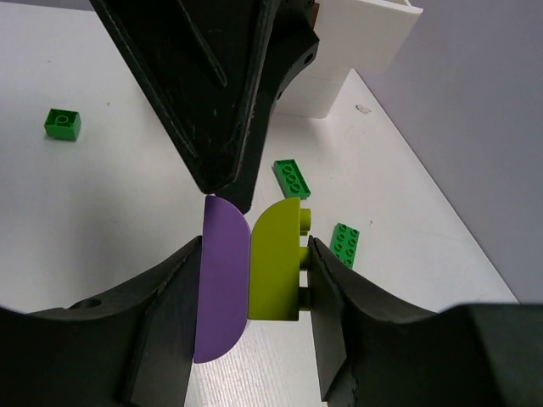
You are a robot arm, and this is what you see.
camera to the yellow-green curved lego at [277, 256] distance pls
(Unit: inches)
5.0 in
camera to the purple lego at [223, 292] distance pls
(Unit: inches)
4.9 in
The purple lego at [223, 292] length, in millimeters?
57 mm
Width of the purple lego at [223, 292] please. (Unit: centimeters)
1.8 cm
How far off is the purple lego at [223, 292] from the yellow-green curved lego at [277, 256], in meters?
0.024 m
